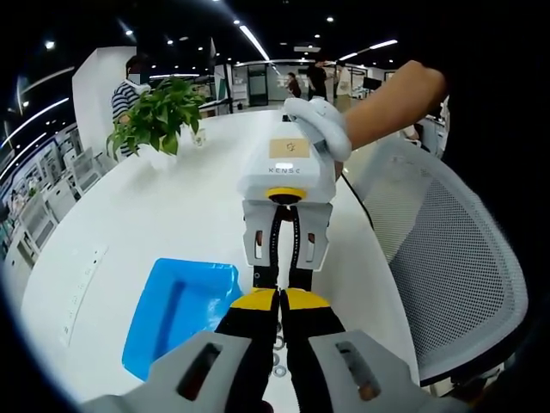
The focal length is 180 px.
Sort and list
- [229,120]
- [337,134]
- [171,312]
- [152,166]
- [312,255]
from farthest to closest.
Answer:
[229,120] > [152,166] > [171,312] > [312,255] > [337,134]

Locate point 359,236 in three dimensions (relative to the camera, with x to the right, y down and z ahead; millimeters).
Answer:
(143, 51, 296)

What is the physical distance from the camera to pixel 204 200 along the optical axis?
40.2 cm

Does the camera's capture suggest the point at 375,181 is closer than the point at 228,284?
No

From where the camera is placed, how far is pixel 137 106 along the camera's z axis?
0.415 m

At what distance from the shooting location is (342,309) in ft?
0.646

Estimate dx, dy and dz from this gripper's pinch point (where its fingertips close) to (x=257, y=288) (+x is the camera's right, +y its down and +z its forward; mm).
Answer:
(-24, 19, 45)

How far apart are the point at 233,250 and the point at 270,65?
6.451 meters

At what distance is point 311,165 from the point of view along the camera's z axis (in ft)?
0.349

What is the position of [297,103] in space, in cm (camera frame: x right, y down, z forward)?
(1.4, -7.4, 11.3)

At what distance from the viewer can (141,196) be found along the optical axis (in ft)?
1.444

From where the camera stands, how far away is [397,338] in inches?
5.78

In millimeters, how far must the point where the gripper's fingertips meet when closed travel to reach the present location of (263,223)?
73

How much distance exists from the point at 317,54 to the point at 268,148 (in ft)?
20.868

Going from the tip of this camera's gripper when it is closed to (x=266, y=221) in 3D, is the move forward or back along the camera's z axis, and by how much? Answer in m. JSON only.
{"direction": "forward", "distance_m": 0.056}

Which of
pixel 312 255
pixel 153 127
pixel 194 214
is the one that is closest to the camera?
pixel 312 255

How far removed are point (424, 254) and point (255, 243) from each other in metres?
0.263

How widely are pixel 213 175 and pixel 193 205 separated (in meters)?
0.147

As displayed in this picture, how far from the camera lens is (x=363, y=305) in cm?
19.7

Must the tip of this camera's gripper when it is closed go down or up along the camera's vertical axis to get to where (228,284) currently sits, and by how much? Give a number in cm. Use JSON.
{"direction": "down", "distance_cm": 4.1}

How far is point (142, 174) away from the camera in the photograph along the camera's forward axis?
578mm

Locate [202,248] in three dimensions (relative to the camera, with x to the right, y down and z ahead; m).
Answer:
(-0.132, 0.071, 0.289)

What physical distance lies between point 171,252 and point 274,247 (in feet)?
0.728

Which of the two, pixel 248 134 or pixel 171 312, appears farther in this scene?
pixel 248 134

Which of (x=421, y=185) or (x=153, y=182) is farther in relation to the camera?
(x=153, y=182)

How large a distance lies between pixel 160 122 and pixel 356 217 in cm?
61.8

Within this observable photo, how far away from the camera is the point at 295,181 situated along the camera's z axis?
0.109m
